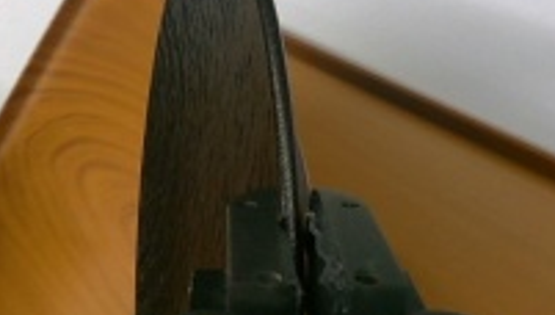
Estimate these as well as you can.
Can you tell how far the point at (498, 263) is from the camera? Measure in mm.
Along the camera's viewing axis, the point at (498, 263) is 236 millimetres out.
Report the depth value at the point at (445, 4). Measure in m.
The distance between the lens and the point at (445, 4) is 0.282 metres.
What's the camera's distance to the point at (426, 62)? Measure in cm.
From the lens, the point at (426, 62) is about 27.8 centimetres away.
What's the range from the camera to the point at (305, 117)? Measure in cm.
Relative to the camera, the point at (305, 117) sits at a depth of 29.3 centimetres.
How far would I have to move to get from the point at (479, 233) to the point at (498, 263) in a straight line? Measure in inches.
The direct distance between the point at (479, 233) and the point at (498, 263) works out to 0.5 inches.
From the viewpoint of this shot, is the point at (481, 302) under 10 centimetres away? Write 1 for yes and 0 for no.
0
